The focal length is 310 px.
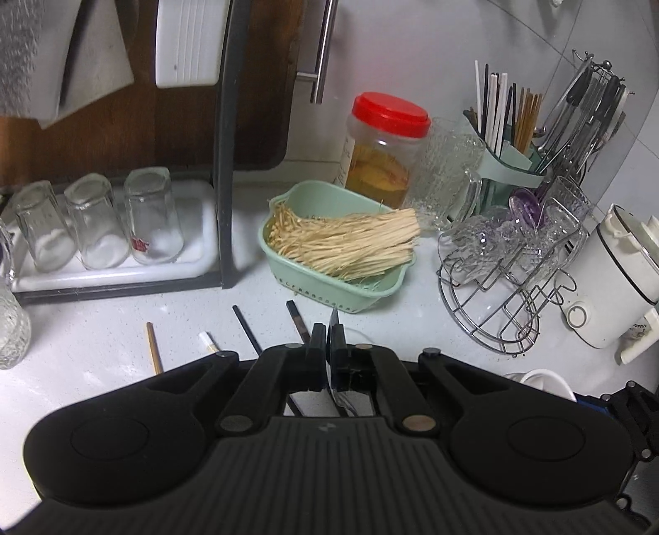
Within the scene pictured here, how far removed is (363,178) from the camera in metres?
0.362

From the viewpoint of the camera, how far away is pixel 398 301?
35.8 cm

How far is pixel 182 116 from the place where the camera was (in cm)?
25.2

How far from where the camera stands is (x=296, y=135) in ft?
1.304

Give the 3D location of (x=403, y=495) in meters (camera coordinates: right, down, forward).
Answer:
(0.013, 0.039, 0.041)

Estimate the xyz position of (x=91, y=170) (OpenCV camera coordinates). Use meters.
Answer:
(-0.251, -0.101, 0.246)

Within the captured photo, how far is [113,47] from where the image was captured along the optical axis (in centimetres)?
13.1

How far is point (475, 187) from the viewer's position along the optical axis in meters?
0.357

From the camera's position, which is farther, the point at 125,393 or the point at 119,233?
the point at 119,233

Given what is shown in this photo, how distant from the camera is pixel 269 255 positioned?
27.2 cm

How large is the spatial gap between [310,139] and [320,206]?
0.112 metres

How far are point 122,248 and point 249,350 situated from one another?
0.612 ft

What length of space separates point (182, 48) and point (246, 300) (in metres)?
0.240

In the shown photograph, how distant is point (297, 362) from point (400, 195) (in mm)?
318

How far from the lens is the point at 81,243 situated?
0.840 ft

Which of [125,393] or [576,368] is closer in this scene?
[125,393]

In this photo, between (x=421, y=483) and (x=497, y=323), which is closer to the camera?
(x=421, y=483)
